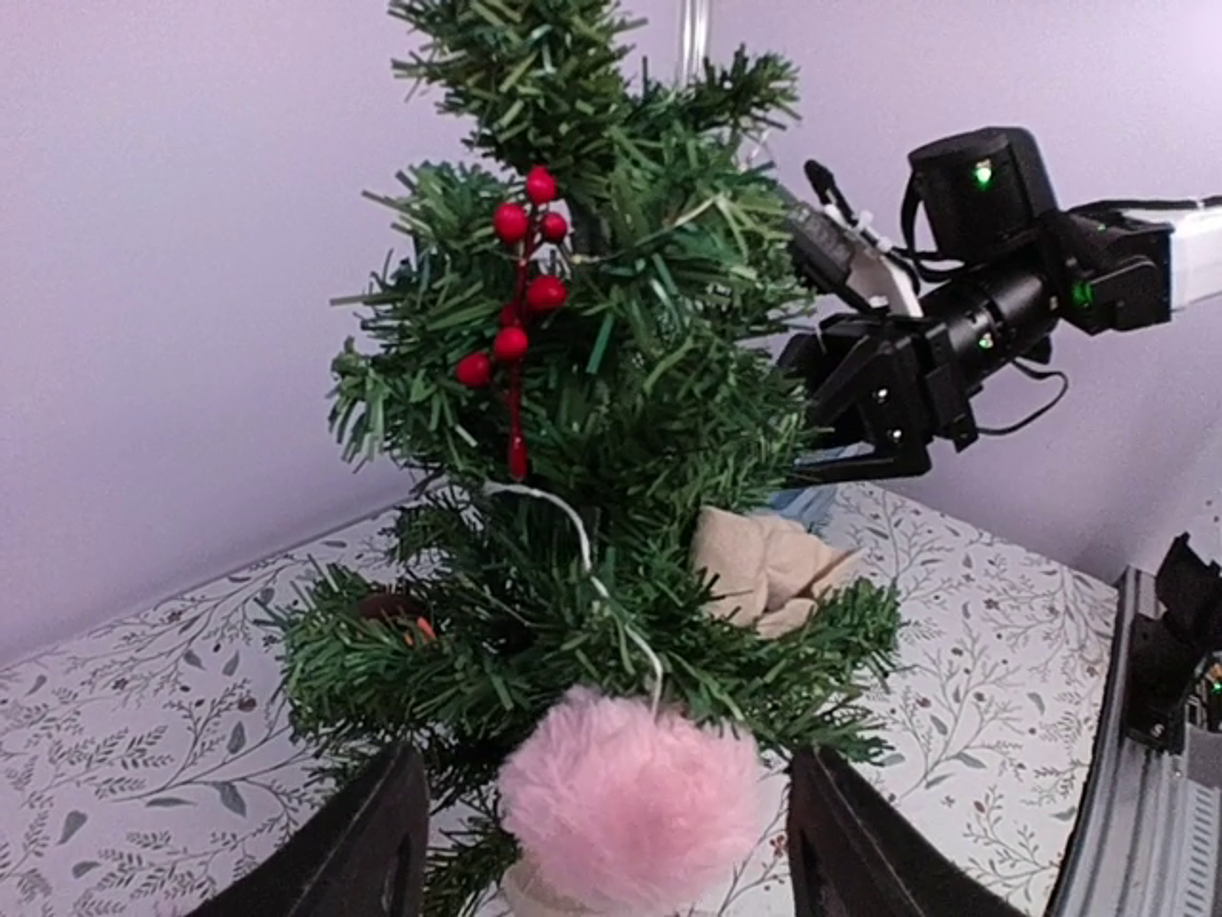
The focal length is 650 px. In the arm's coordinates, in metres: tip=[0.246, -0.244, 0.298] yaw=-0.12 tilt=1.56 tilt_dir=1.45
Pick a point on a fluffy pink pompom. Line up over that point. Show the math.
Fluffy pink pompom: pixel (631, 807)
Where the gripper would land: below the picture
Offset right in the picture: about 0.007 m
Offset up in the picture: about 0.016 m
Picture right, in the arm's axes = (cos(yaw), sin(yaw)) = (cos(-0.12), sin(-0.12)) = (0.993, -0.120)
Picture up, in the arm's axes = (-sin(yaw), cos(yaw)) = (0.120, 0.993)
Move = offset right * picture right + offset up * picture up = 0.007 * (0.993, -0.120) + 0.016 * (0.120, 0.993) = (0.009, 0.015) m
Goal = tip + move = (0.246, -0.244) + (0.009, 0.015) = (0.255, -0.229) m
Length of the move = sqrt(0.009^2 + 0.015^2) = 0.017 m
Lined up already (within 0.02 m)? 0.017 < 0.02, so yes
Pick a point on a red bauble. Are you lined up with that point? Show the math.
Red bauble: pixel (510, 220)
Where the gripper would land: below the picture
Offset right in the picture: about -0.026 m
Offset up in the picture: about 0.082 m
Picture right, in the arm's axes = (cos(yaw), sin(yaw)) = (cos(-0.12), sin(-0.12)) = (0.993, -0.120)
Picture up, in the arm's axes = (-sin(yaw), cos(yaw)) = (0.120, 0.993)
Move = offset right * picture right + offset up * picture up = -0.026 * (0.993, -0.120) + 0.082 * (0.120, 0.993) = (-0.016, 0.085) m
Goal = tip + move = (0.246, -0.244) + (-0.016, 0.085) = (0.230, -0.159) m
Length of the move = sqrt((-0.016)^2 + 0.085^2) = 0.086 m
Lined up (within 0.02 m)? 0.086 >= 0.02, so no
